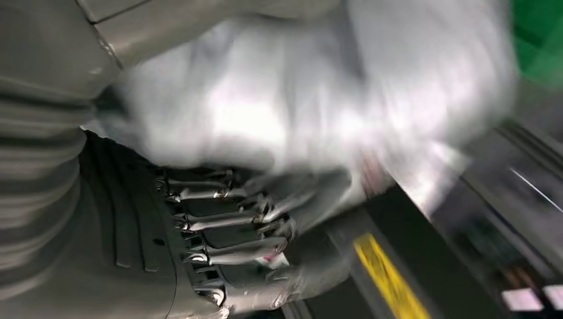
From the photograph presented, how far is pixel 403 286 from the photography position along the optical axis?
0.25 meters

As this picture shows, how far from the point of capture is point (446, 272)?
244 millimetres

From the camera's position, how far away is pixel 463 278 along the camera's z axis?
0.783 feet

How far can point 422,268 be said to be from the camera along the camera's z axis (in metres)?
0.25

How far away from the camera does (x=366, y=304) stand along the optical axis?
25.1cm

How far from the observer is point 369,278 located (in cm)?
26.0

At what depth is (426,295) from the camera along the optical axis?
0.24 meters

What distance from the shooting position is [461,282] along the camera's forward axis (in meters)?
0.24
